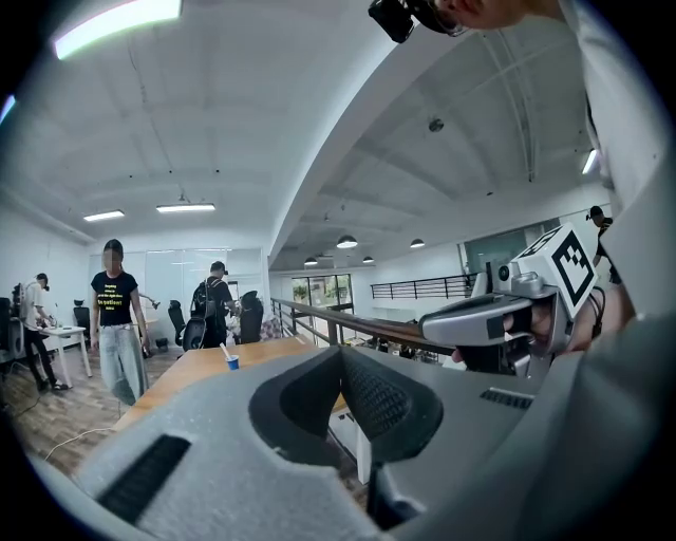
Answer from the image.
Question: Am I right that pixel (305, 140) is closer to the camera than pixel (274, 271), or not?
(A) Yes (B) No
Answer: (A)

Question: Is pixel (222, 244) at a shallower depth than pixel (287, 124)?
(A) Yes (B) No
Answer: (B)

Question: Can you tell how far pixel (274, 268) is from the camera?
(A) 6.6 metres (B) 3.1 metres (C) 29.0 metres (D) 13.8 metres
Answer: (A)

Question: Which is nearer in depth, pixel (453, 271) or pixel (246, 249)?
(A) pixel (246, 249) (B) pixel (453, 271)
Answer: (A)

Question: Please give distance of pixel (274, 271) from pixel (222, 244).
(A) 6.6 metres (B) 0.6 metres (C) 1.4 metres (D) 3.0 metres
Answer: (D)

